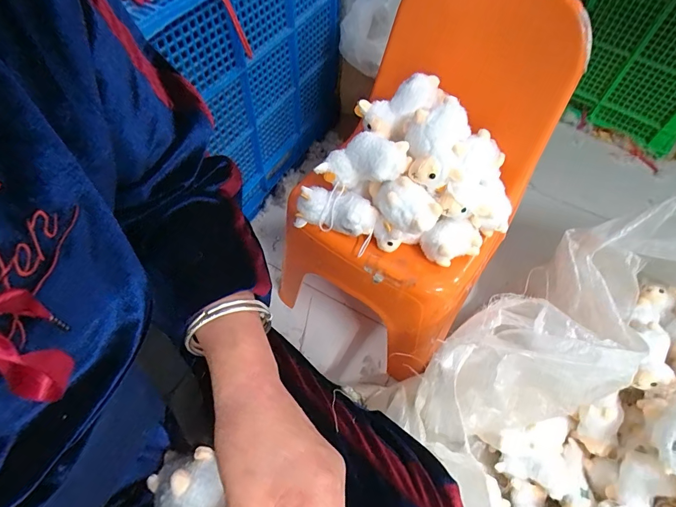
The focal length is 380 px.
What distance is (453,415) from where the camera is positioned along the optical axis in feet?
1.744

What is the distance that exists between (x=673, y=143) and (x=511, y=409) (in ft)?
3.650

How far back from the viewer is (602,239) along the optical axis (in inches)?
27.83

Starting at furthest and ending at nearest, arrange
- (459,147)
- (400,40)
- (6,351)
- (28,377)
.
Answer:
1. (400,40)
2. (459,147)
3. (28,377)
4. (6,351)

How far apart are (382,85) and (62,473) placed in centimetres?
121.1

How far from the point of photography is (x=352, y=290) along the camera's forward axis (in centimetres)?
64.4

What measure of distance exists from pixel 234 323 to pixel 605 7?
1601 millimetres

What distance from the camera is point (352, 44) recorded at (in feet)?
2.924

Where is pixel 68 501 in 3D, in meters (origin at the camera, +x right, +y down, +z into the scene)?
(-0.209, 0.192, 0.293)

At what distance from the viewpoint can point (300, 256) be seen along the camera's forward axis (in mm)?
678

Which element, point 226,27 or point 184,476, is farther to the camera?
point 226,27

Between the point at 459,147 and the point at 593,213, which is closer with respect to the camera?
the point at 459,147

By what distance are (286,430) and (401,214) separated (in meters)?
0.334

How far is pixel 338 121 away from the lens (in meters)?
1.089

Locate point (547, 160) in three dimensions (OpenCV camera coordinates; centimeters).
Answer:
(66.2, -29.3, 119.7)

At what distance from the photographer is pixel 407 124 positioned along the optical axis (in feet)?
1.686

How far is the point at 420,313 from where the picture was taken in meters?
0.597

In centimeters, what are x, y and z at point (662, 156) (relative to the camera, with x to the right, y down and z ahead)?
(102.7, -30.6, 119.9)

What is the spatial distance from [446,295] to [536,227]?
0.658 metres

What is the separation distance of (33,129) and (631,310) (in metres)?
0.884

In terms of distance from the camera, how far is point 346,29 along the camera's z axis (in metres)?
0.907

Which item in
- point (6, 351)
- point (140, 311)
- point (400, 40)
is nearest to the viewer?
point (6, 351)

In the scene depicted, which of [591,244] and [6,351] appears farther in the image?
[591,244]
